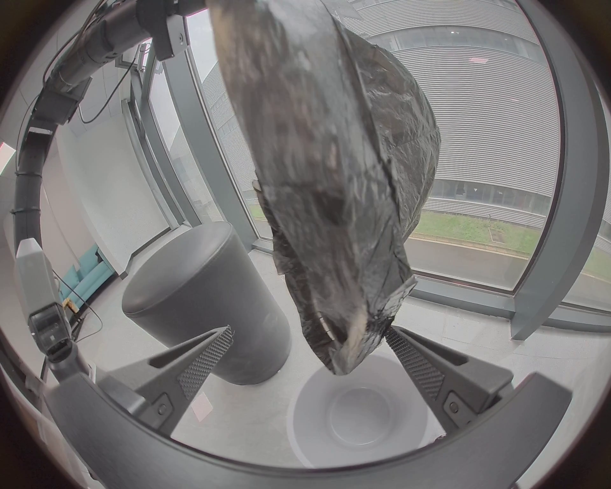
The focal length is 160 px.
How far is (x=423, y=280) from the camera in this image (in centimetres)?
51.7

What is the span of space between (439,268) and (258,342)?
0.64 metres

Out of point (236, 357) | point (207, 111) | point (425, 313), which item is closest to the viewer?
point (236, 357)

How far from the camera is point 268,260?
3.271 feet

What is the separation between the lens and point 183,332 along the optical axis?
0.777 feet

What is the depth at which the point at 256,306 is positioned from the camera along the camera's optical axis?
35.5cm

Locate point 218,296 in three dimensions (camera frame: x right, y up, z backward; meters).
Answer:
(-0.157, -0.090, -0.270)

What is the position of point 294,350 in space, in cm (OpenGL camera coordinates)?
(-3.8, -36.0, -51.1)

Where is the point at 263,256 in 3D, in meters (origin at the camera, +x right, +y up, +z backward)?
(-0.273, -0.065, -1.058)

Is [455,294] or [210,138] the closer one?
[455,294]

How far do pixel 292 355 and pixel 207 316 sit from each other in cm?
36.7

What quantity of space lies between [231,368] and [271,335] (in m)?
0.14

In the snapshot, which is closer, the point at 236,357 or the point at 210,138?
the point at 236,357

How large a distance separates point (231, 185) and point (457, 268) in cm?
120.5

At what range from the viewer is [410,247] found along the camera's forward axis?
21.67 inches

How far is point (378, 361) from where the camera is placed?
0.822ft

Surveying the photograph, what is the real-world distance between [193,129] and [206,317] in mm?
948

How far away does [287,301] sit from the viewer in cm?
70.5

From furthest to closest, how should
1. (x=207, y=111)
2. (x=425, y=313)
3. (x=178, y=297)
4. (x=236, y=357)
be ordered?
(x=207, y=111), (x=425, y=313), (x=236, y=357), (x=178, y=297)

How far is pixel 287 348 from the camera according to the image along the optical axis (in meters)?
0.47

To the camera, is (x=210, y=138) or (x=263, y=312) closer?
(x=263, y=312)

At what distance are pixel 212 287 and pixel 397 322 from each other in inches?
21.95

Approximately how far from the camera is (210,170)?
0.81 meters
